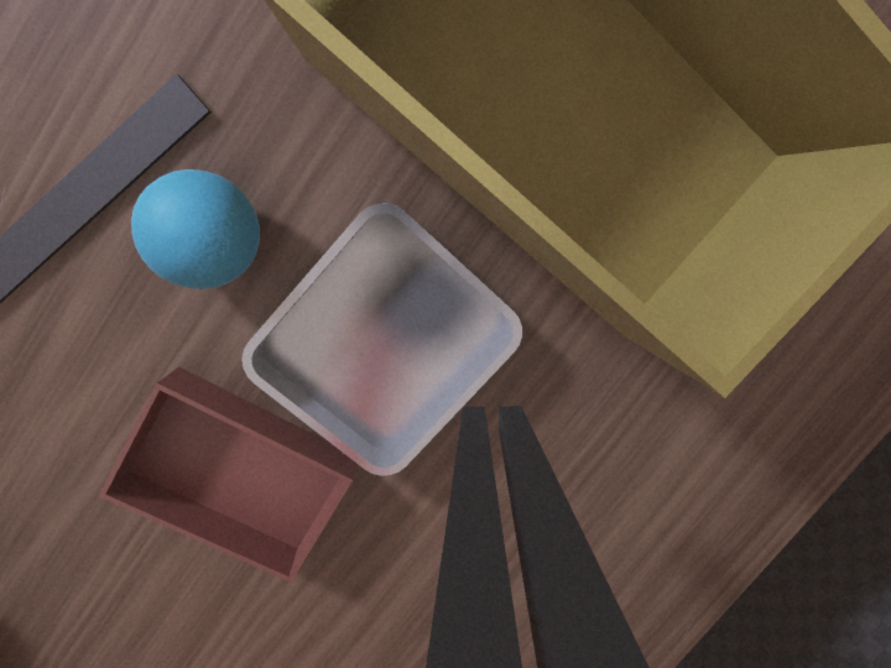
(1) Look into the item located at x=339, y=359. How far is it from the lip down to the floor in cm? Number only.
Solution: 1.6
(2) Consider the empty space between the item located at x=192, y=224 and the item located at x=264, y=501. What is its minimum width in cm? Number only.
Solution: 3.7
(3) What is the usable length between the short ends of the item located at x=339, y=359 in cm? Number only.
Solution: 7.6
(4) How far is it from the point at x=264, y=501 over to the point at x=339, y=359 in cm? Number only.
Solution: 7.0
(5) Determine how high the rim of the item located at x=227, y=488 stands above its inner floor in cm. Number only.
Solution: 1.9
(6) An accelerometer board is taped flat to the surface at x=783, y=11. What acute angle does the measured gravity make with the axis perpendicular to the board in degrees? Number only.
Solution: 90
